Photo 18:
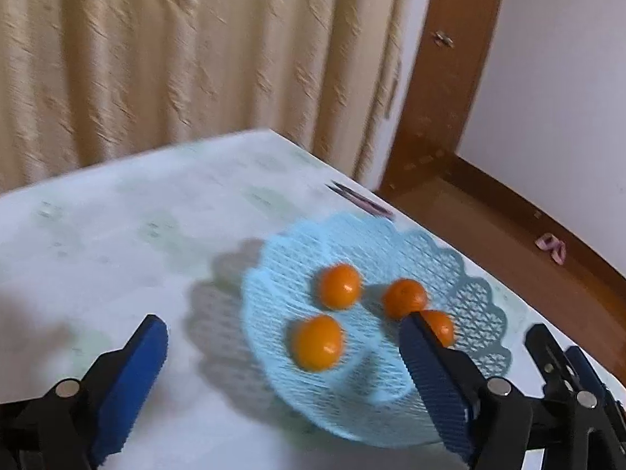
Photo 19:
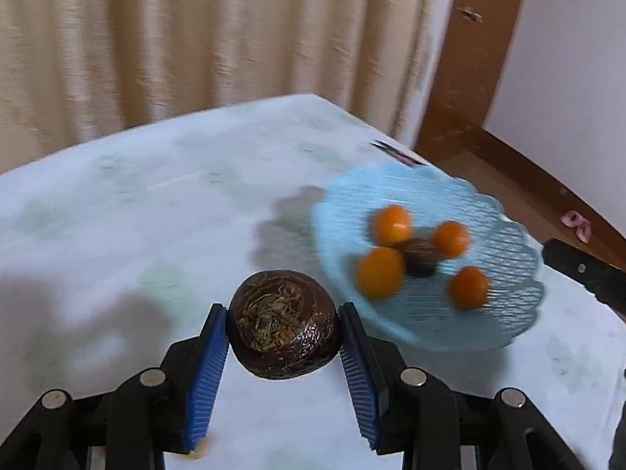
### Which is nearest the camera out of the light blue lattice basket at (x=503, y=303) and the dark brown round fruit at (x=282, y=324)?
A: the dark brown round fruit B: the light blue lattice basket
A

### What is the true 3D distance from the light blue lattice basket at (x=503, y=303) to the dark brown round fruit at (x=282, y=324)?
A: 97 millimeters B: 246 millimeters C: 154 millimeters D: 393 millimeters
B

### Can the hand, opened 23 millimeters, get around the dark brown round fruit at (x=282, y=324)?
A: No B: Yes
A

